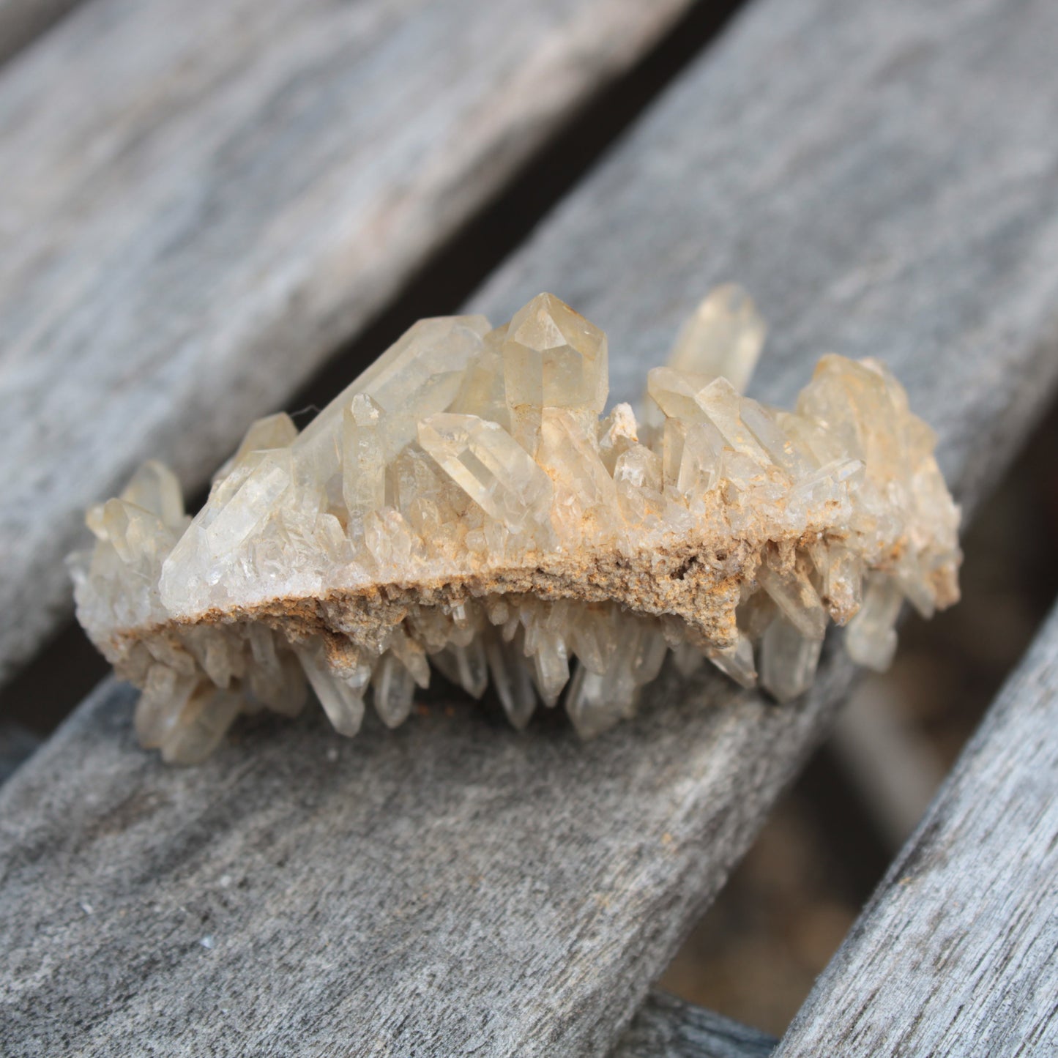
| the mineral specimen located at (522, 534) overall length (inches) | 4 |
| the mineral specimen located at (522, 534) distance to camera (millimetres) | 185 |
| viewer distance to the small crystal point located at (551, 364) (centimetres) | 19 |
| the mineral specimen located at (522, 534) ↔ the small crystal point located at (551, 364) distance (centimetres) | 2 |
